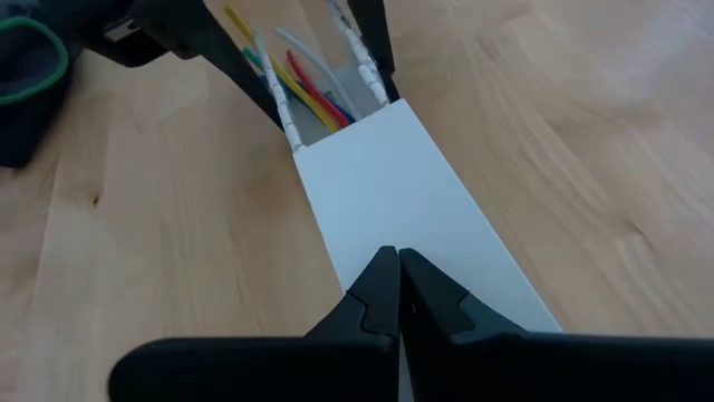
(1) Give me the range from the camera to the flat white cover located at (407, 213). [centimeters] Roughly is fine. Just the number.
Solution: 13
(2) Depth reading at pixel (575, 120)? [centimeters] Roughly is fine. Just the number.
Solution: 19
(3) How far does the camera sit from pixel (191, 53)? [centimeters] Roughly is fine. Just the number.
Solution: 19
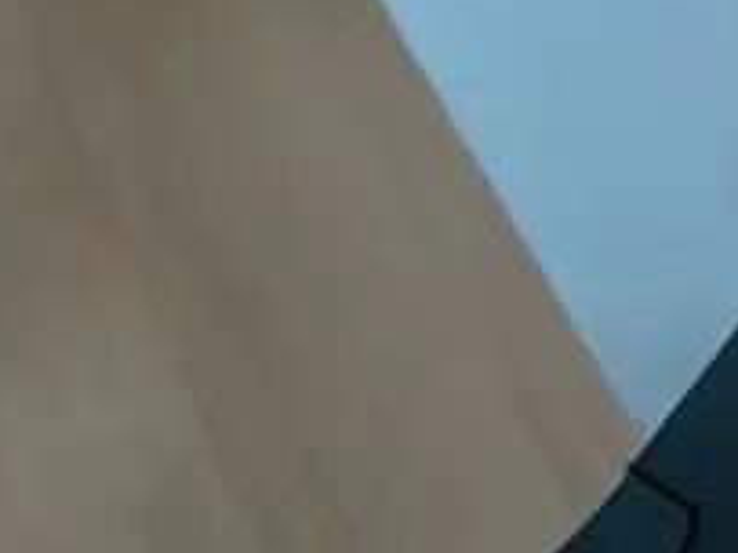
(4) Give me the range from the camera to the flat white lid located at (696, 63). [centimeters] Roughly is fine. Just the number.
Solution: 13
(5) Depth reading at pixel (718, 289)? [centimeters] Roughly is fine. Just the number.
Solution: 12
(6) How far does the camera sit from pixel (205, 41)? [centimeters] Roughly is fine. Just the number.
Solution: 23
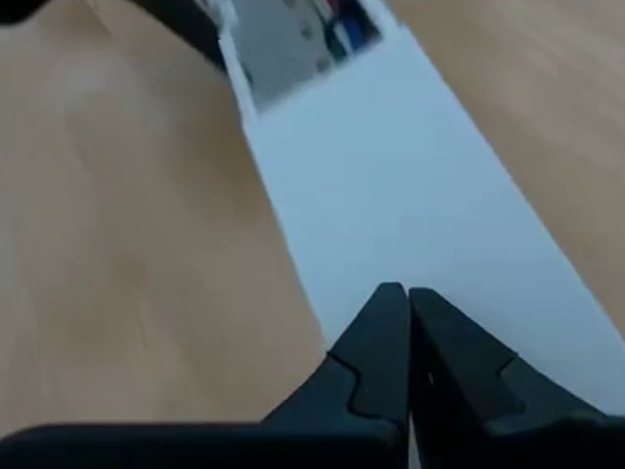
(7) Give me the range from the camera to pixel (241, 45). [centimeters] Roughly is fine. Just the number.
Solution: 17
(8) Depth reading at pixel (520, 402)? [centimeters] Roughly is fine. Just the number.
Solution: 6
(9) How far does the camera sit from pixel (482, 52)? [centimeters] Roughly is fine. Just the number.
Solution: 22
